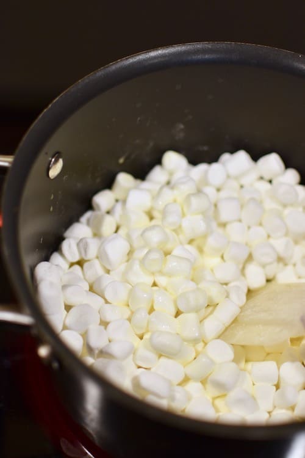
Question: I want to know how far the white marshmallow @ (151, 384) is from the spot at pixel (76, 101). Answer in inches.
Answer: Approximately 4.9 inches

Question: If you stretched a string from the spot at pixel (89, 160) straight to the spot at pixel (249, 159), how long would it be (inches)?
Answer: Approximately 3.5 inches

Question: what is distance of the white marshmallow @ (151, 384) to the camera
Answer in inches.
Answer: Approximately 15.1 inches

Question: I want to know how far the spot at pixel (249, 159) is from the camera. Answer in inches.
Answer: Approximately 19.2 inches

Question: Depth to the spot at pixel (44, 134), please. Answer in inches.
Answer: Approximately 14.9 inches

Question: Estimate depth: the spot at pixel (76, 101). Answer in inches.
Answer: Approximately 15.6 inches

Question: Find the distance between the spot at pixel (89, 160) and the camera. Answer in inches.
Answer: Approximately 17.9 inches

